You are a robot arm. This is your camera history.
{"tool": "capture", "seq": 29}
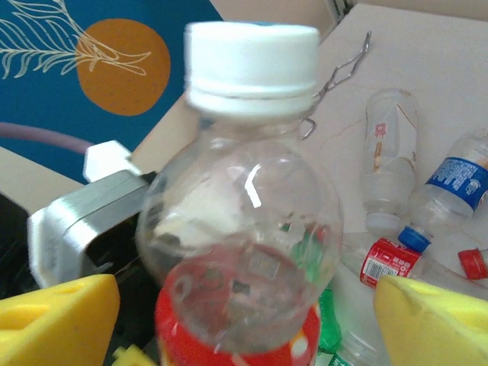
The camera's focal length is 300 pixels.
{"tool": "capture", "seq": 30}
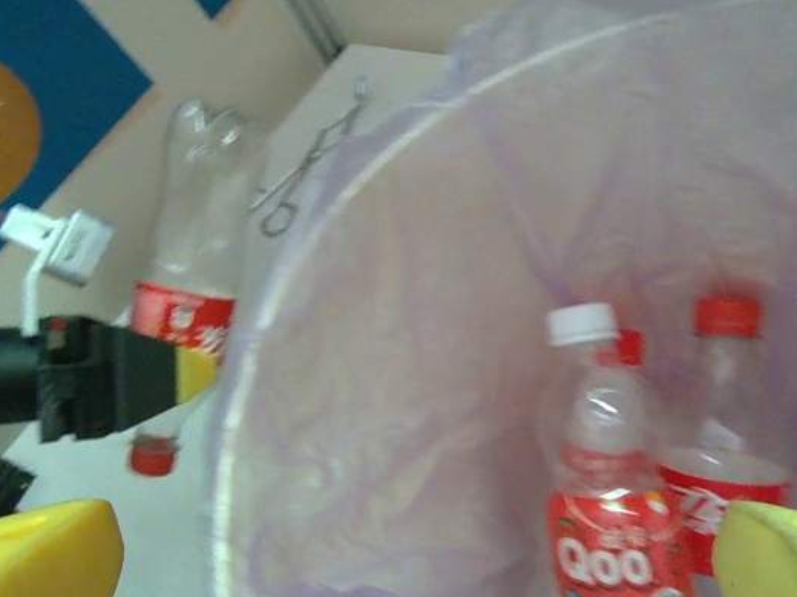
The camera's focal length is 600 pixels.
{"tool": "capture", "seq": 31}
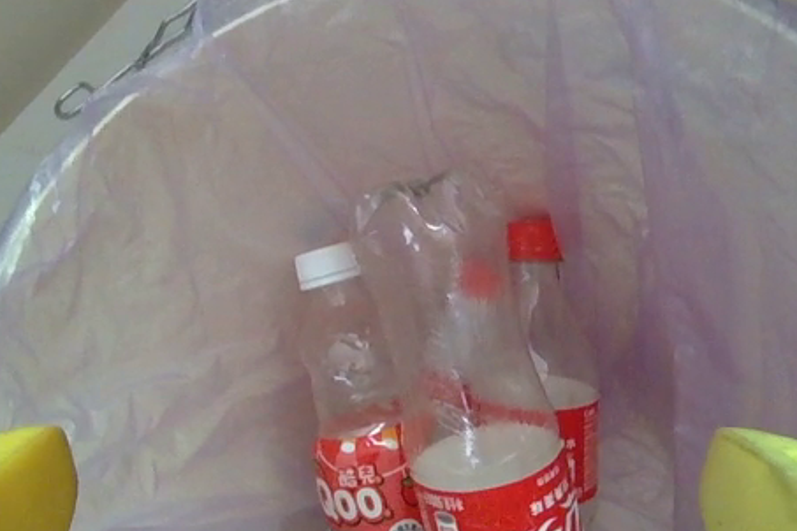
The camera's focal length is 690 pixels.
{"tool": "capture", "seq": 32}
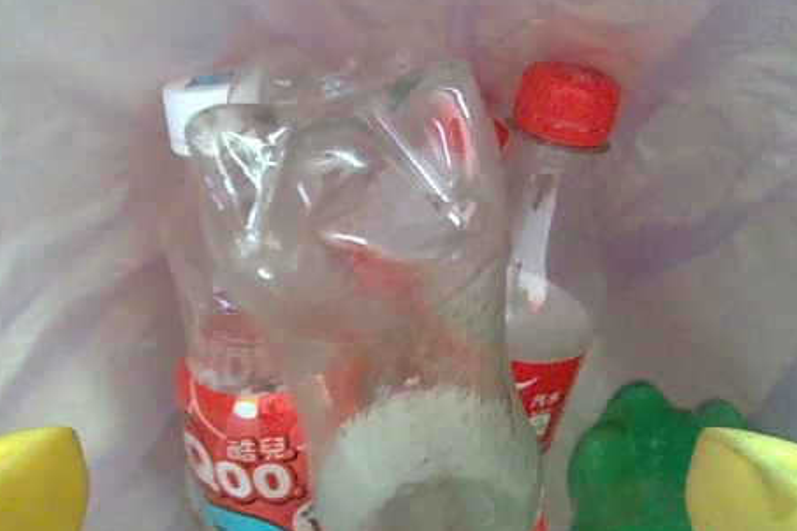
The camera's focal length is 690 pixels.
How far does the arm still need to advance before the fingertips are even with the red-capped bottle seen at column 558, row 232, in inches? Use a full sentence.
In the pointing direction, the distance still to close between the jaws and the red-capped bottle seen at column 558, row 232 is 5.3 inches.
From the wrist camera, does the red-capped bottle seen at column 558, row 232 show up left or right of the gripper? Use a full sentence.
The red-capped bottle seen at column 558, row 232 is positioned to the gripper's right.
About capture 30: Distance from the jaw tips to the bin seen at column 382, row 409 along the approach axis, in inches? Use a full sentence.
Along where the gripper points, the separation between its tips and the bin seen at column 382, row 409 is 5.4 inches.
